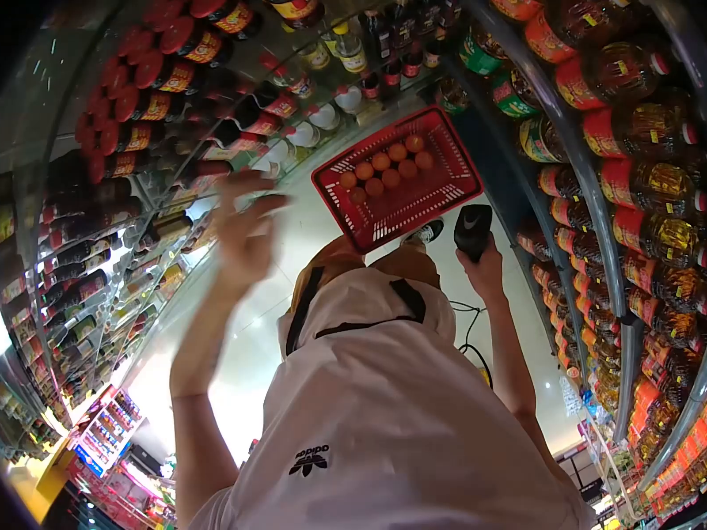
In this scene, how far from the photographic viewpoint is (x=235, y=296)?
296 mm

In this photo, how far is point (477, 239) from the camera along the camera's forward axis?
0.47 m

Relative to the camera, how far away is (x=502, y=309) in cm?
44.6

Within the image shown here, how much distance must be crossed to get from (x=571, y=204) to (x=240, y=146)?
3.177ft

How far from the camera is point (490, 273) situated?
1.502ft

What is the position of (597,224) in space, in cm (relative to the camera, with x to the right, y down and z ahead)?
(57.4, -10.5, 44.2)

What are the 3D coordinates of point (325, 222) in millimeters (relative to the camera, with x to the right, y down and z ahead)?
(-175, -265, 1693)

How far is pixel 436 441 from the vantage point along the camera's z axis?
201mm

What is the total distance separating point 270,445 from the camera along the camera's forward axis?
0.24 metres

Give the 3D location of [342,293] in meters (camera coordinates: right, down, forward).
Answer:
(-0.021, 0.053, 0.505)

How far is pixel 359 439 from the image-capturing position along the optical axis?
0.21 m

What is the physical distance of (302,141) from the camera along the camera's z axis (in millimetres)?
882

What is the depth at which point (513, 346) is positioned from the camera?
1.418ft

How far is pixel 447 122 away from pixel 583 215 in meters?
0.51
